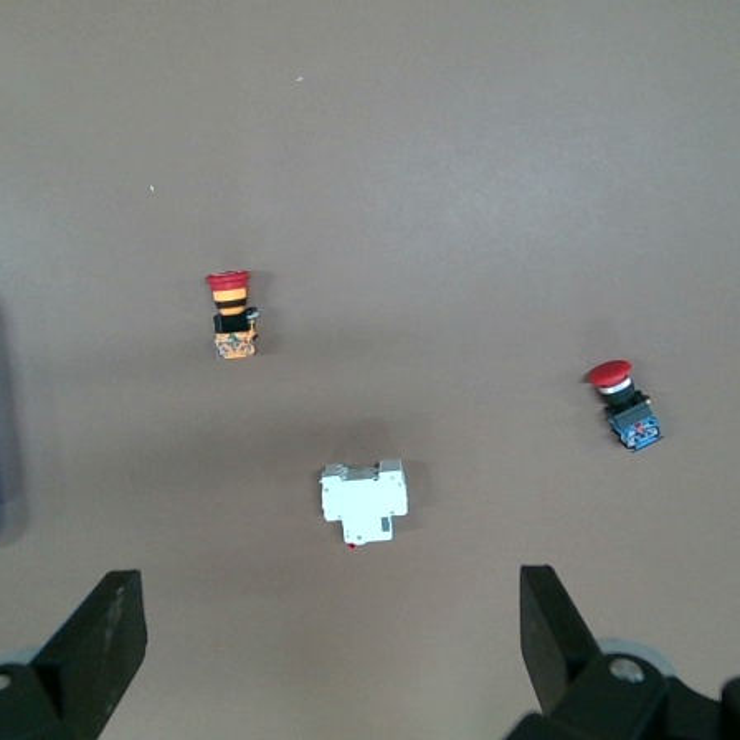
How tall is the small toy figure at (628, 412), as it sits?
3.1 cm
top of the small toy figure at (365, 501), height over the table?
3.6 cm
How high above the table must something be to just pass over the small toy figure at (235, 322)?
3.1 cm
